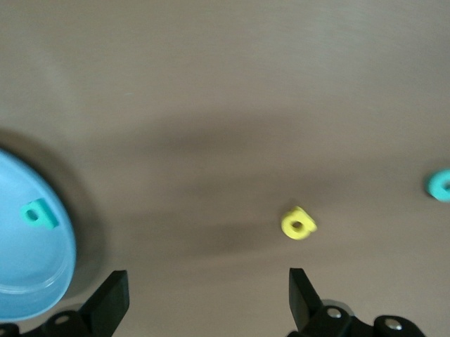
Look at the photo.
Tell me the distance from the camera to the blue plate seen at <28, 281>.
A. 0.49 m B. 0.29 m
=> B.
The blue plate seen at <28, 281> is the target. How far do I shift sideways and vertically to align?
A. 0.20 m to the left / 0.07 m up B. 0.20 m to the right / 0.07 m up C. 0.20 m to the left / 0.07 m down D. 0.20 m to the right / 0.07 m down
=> C.
